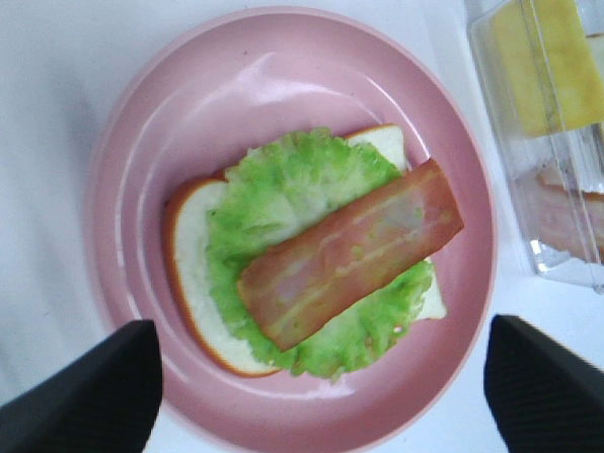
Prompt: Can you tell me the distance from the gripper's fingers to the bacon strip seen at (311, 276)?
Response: Looks like 10.7 centimeters.

